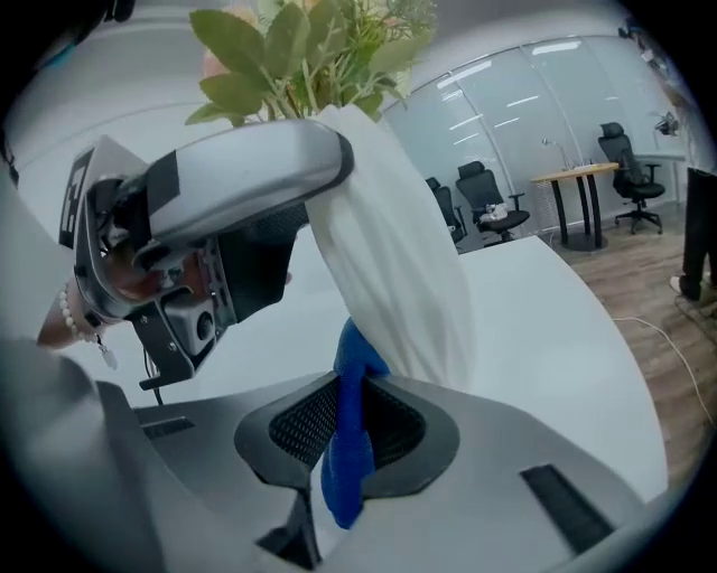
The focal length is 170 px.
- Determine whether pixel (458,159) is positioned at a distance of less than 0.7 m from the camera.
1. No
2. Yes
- 1
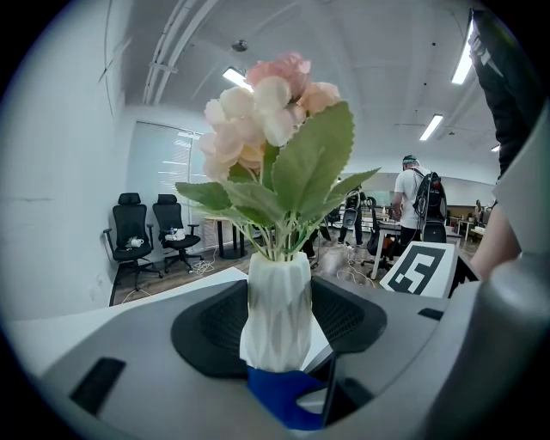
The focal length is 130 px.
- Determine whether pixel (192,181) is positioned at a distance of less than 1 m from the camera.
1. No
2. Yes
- 1
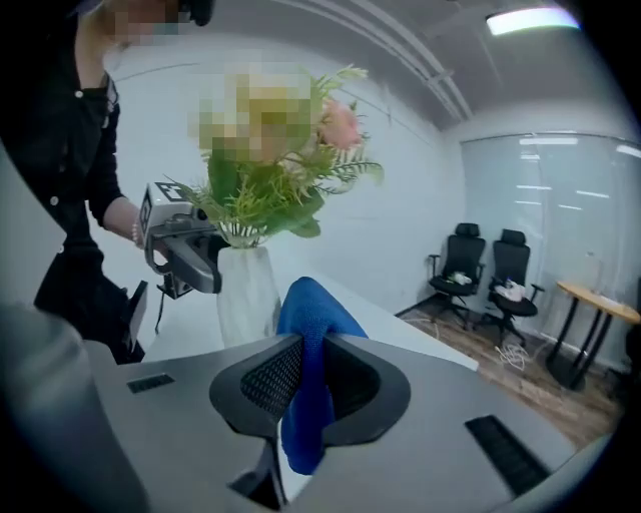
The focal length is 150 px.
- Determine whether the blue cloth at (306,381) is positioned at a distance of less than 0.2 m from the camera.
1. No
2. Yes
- 2
